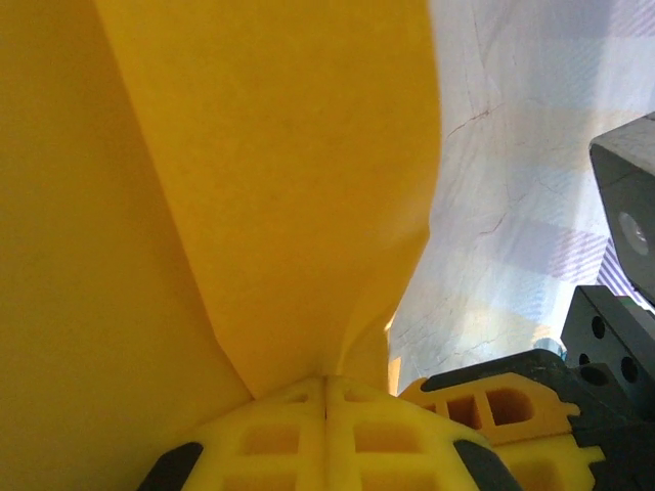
Checking: how far is the paper at (267, 184) from my camera right now?
6.6 centimeters
Checking: how far is the spot at pixel (599, 207) from my camera right now?
37.6 centimeters
Checking: how far is the spot at pixel (436, 107) from my camera right now?
9.5 centimeters
